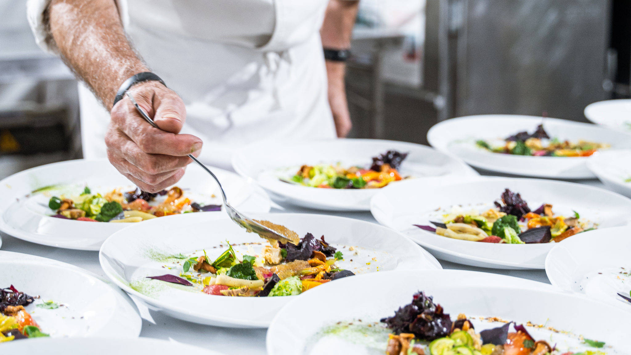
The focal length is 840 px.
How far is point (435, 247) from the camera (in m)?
0.714
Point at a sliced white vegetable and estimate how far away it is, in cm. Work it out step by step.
Pixel: (238, 282)
Edges: (215, 280), (264, 284)
Apparent size = √((264 − 215)² + (284 − 280)²) = 49 px
Actual size ≈ 3.9 cm
Depth = focal length × actual size ÷ apparent size = 840 × 3.9 ÷ 49 = 66.9 cm
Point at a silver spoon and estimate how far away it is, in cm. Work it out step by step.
Pixel: (229, 208)
Edges: (127, 94), (296, 243)
Apparent size = √((296 − 127)² + (243 − 94)²) = 225 px
Actual size ≈ 20.4 cm
Depth = focal length × actual size ÷ apparent size = 840 × 20.4 ÷ 225 = 76.2 cm
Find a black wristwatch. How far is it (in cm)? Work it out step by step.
Pixel: (135, 81)
Edges: (114, 97), (154, 74)
Apparent size = √((154 − 114)² + (97 − 74)²) = 46 px
Actual size ≈ 4.4 cm
Depth = focal length × actual size ÷ apparent size = 840 × 4.4 ÷ 46 = 80.3 cm
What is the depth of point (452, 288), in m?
0.646
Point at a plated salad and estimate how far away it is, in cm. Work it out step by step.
Pixel: (262, 269)
Edges: (147, 276), (349, 271)
Apparent size = √((349 − 147)² + (276 − 271)²) = 202 px
Actual size ≈ 17.0 cm
Depth = focal length × actual size ÷ apparent size = 840 × 17.0 ÷ 202 = 70.7 cm
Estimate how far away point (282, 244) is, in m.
0.756
